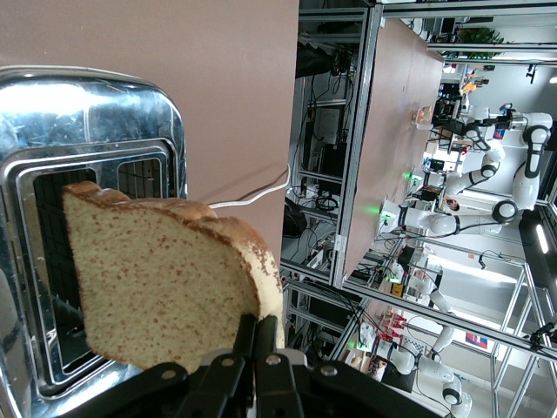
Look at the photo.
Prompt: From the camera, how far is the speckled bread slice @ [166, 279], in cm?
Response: The speckled bread slice @ [166, 279] sits about 17.4 cm away.

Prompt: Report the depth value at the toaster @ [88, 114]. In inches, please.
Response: Close to 7.7 in.

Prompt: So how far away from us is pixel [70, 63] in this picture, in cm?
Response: It's about 34.7 cm away.

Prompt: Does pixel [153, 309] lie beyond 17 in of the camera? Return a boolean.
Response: false

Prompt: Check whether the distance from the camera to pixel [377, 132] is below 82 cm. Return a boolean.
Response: false

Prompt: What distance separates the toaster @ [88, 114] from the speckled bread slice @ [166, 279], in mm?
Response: The distance is about 108 mm.

